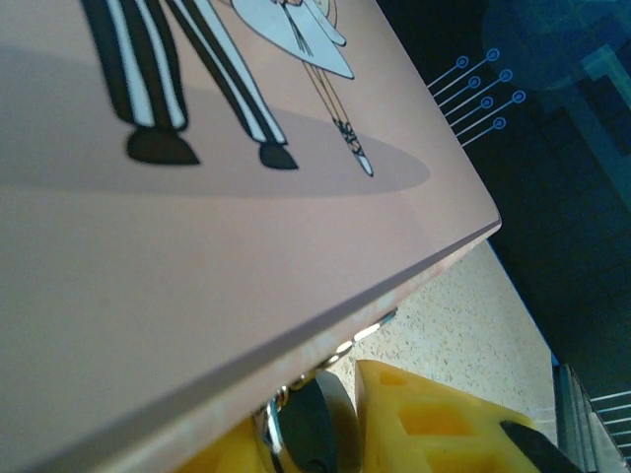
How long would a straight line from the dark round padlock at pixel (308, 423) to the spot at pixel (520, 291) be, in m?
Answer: 0.612 meters.
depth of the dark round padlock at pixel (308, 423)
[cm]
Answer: 7.9 centimeters.
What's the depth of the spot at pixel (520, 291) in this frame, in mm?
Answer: 597 millimeters.
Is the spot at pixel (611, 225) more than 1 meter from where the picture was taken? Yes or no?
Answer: No.
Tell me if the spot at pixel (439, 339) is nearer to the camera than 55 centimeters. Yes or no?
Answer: Yes.
